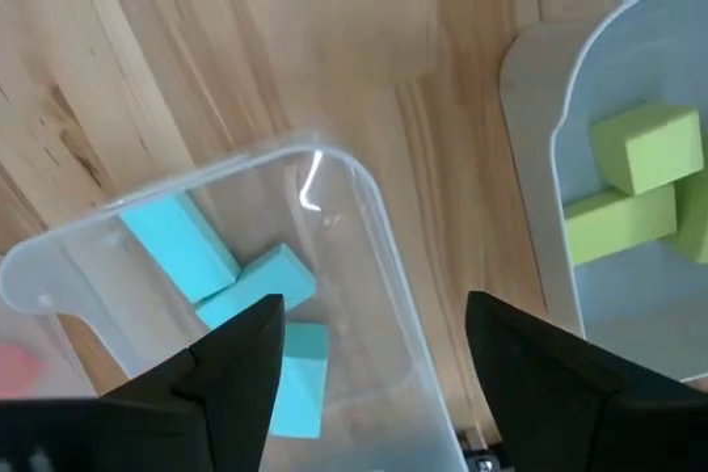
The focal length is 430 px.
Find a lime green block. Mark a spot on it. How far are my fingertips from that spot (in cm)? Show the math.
Where the fingertips would meet: pixel (381, 308), depth ~ 10.9 cm
Lime green block: pixel (648, 139), depth ~ 18.3 cm
Forward = object depth - fingertip depth = 18.3 - 10.9 = 7.4 cm
Right of the fingertips ~ 12.4 cm
Down from the fingertips ~ -6.0 cm
Distance = sqrt(forward**2 + right**2 + down**2) = sqrt(7.4**2 + 12.4**2 + (-6.0)**2) = 15.6 cm
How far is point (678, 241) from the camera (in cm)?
21.9
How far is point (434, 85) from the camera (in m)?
0.203
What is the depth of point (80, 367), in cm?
26.9
